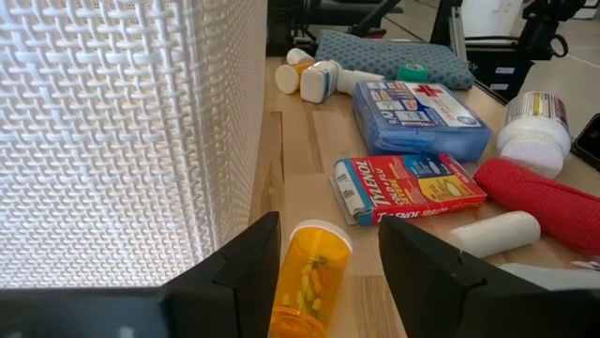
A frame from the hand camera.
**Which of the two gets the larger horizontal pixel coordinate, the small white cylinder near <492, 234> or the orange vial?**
the small white cylinder

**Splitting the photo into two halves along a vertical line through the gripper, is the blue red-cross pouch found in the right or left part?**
right

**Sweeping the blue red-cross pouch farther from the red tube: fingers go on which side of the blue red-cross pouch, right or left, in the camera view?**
right

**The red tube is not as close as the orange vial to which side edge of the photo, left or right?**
left

